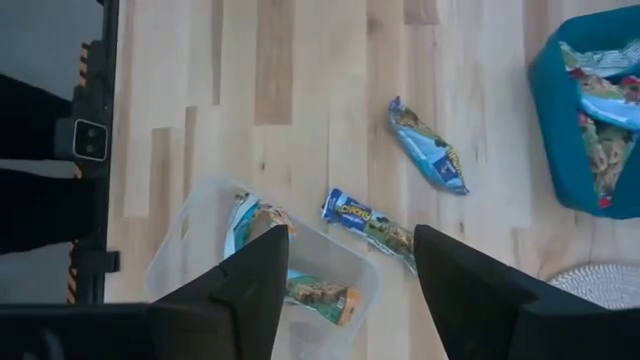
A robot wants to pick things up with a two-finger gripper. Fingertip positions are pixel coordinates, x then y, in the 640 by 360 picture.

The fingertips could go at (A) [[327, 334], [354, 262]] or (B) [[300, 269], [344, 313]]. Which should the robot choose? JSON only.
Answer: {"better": "A", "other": "too_narrow"}

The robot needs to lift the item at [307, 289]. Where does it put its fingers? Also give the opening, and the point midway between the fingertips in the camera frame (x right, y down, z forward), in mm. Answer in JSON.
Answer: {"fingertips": [[316, 315], [332, 267]], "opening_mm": 53, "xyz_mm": [4, 116, 344]}

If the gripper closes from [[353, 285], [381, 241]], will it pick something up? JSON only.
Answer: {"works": false, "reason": "finger_hits_object"}

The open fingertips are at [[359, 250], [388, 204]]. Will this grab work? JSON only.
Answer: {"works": true}

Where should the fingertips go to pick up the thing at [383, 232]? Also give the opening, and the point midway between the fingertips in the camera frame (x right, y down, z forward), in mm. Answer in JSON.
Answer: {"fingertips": [[356, 246], [379, 202]], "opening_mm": 56, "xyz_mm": [52, 47, 360]}

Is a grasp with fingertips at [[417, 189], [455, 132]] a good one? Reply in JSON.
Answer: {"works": true}

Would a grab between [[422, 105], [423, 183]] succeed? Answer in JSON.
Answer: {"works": false, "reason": "slips"}

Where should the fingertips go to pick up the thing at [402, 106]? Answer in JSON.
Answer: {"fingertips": [[404, 164], [443, 131]]}

